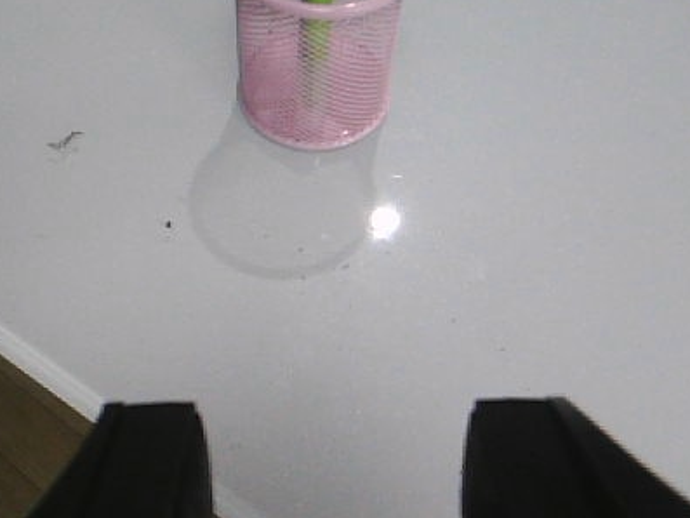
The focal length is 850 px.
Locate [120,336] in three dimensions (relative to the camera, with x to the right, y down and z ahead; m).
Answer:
(-0.100, 0.034, 0.380)

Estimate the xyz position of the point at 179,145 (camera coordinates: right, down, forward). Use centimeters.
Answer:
(-8.5, -5.9, 43.6)

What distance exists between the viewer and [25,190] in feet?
1.363

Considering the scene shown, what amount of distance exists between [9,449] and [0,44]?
812 mm

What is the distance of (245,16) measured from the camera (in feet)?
1.236

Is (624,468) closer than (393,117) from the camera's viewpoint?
Yes

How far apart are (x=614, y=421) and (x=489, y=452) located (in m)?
0.295

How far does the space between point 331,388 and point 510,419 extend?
271mm

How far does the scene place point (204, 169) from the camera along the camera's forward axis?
429 millimetres

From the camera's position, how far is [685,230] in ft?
1.410

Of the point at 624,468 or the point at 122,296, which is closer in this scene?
the point at 624,468

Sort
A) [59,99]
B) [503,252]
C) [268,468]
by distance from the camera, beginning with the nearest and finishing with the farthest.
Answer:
[268,468], [503,252], [59,99]

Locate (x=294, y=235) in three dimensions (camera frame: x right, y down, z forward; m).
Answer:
(-0.024, -0.011, 0.413)

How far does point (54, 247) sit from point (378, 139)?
0.560 ft

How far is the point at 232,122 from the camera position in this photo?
446 mm

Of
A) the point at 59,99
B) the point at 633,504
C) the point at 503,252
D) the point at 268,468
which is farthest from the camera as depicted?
the point at 59,99

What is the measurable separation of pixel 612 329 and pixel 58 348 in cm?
25.0

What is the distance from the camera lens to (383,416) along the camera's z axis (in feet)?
1.214

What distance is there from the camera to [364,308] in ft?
1.298

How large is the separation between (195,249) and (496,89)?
18.8 centimetres

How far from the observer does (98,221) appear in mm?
410

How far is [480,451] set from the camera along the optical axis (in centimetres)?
10.4

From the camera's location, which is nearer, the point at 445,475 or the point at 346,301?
the point at 445,475
